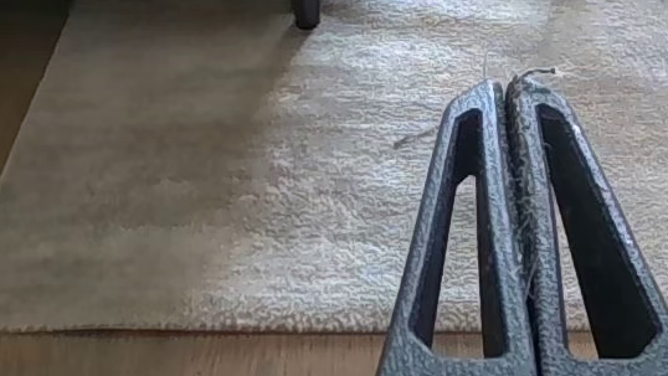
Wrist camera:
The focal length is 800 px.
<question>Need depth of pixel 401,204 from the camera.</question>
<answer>It's 0.904 meters away.</answer>
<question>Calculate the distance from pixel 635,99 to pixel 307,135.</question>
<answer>0.408 meters</answer>
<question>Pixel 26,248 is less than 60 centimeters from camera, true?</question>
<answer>No</answer>
